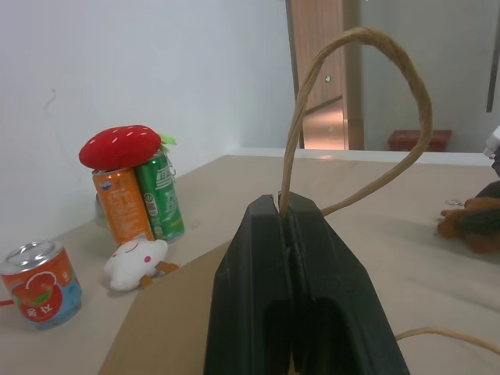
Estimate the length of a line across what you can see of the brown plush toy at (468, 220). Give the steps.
True size ≈ 6.0 cm
Edge pixels: (468, 200), (468, 247)
Size in pixels = 247 - 200 = 47 px
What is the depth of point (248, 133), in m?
1.023
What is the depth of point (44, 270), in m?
0.340
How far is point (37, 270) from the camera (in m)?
0.336
